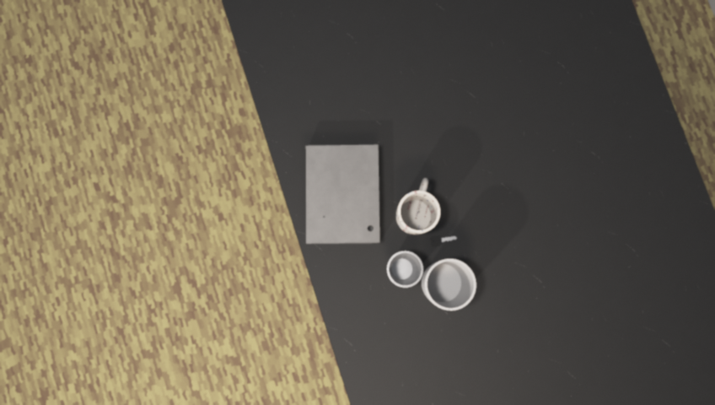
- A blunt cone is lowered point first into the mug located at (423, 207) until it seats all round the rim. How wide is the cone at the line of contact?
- 0.070 meters
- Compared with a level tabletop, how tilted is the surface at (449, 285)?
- 0°
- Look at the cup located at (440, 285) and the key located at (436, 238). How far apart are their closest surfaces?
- 0.032 meters
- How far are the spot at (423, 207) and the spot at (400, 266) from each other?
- 0.128 meters
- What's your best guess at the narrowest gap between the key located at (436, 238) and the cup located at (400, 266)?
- 0.052 meters
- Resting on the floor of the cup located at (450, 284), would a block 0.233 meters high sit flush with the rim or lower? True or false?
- False
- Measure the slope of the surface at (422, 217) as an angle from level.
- 0°
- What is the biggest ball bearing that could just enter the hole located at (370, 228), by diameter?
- 0.012 meters
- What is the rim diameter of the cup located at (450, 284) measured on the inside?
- 0.086 meters
